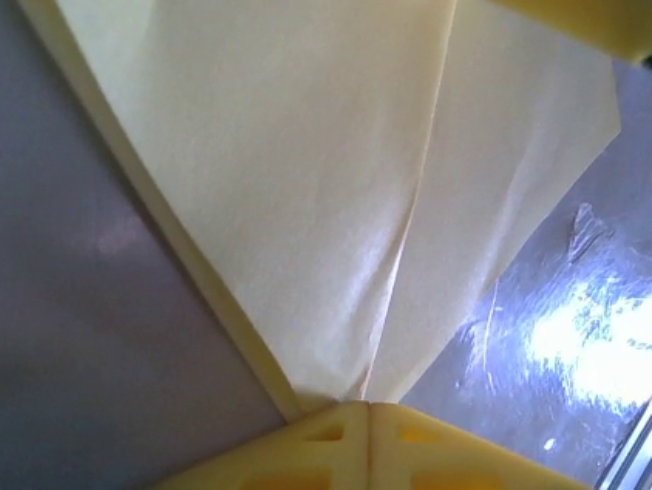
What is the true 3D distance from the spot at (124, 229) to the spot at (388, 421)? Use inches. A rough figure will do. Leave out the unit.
2
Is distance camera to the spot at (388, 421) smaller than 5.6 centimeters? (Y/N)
N
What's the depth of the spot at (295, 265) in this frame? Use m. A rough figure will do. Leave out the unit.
0.08
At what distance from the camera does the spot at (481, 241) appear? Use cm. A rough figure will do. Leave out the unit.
11
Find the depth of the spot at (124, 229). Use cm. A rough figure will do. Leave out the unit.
6
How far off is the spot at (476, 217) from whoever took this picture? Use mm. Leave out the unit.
105
